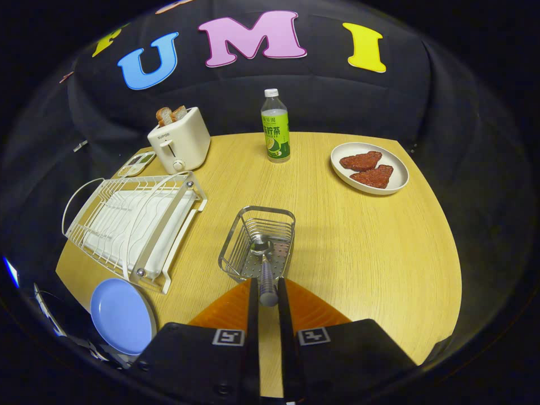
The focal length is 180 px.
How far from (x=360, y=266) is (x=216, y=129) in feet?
2.362

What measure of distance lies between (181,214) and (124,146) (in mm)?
809

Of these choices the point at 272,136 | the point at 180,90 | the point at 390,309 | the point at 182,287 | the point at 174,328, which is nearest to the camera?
the point at 174,328

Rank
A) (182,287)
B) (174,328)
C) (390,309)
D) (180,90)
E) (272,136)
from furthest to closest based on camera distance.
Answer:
1. (180,90)
2. (272,136)
3. (182,287)
4. (390,309)
5. (174,328)

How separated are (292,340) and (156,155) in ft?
2.581

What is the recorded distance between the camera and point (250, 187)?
41.7 centimetres

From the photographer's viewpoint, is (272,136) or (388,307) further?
(272,136)

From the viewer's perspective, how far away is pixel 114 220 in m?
0.368

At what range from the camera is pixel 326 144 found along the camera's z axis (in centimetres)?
51.9

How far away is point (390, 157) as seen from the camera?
419 millimetres

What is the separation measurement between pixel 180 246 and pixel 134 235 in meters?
0.128

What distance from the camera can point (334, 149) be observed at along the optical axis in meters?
0.441

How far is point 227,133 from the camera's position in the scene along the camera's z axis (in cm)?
68.9

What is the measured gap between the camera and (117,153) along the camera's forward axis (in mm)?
749

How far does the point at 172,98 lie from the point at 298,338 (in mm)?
834

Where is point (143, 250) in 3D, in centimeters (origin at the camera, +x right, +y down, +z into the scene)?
(-19.0, 8.1, 22.1)

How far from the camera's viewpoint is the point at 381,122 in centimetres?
57.5

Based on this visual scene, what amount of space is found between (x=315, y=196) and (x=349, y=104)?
0.473 metres

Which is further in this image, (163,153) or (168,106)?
(168,106)

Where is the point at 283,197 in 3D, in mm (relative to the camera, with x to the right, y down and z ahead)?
(28, -12, 383)

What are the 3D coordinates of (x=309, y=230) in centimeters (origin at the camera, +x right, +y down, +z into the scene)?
(7.1, 5.7, 32.2)

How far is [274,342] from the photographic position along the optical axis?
0.186m
